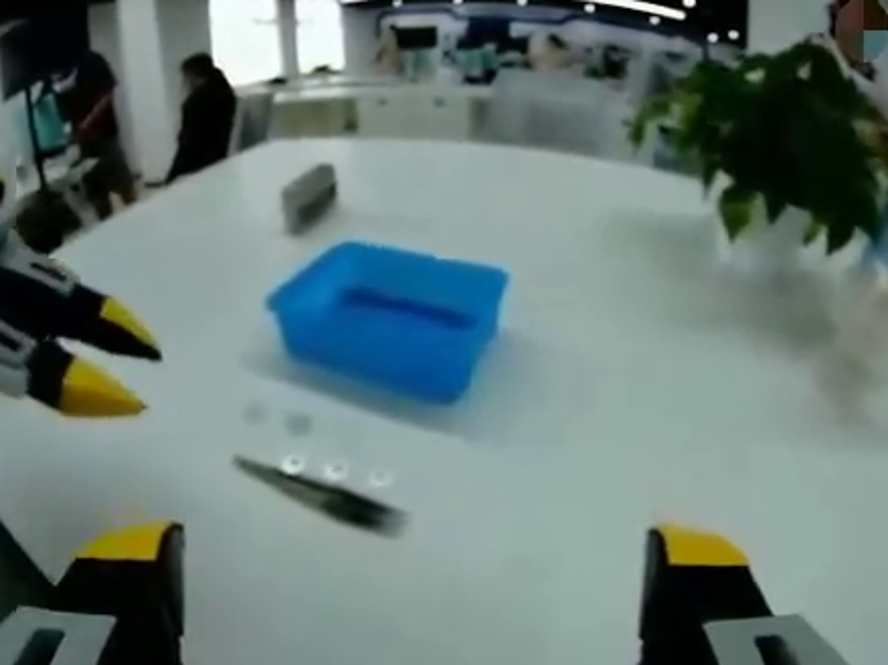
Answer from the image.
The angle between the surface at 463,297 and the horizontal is 79 degrees.
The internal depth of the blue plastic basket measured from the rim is 5 cm.
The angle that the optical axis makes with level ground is 37 degrees.
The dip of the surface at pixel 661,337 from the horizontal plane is 0 degrees.
